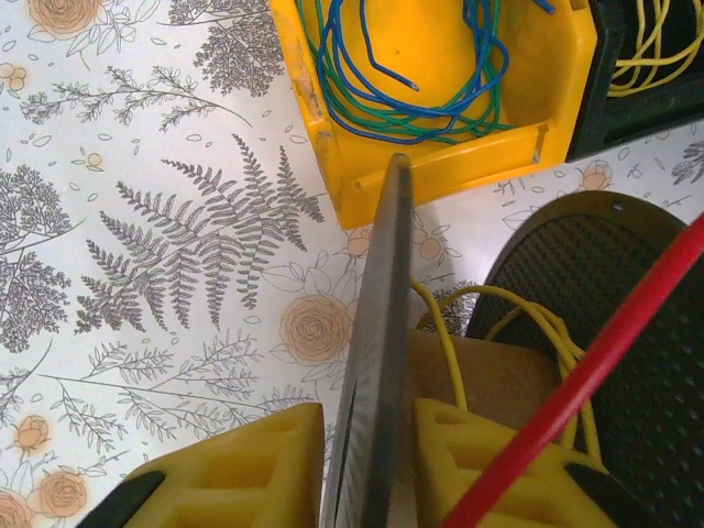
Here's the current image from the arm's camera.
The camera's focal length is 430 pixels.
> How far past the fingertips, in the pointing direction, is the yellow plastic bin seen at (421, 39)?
Approximately 8.1 inches.
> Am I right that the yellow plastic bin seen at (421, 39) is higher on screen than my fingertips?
Yes.
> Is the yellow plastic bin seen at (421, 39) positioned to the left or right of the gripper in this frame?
Right, I think.
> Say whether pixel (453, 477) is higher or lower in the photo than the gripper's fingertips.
In the photo, pixel (453, 477) appears lower than the gripper's fingertips.
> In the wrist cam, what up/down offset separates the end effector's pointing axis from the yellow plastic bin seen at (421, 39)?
You need 3.2 inches up.
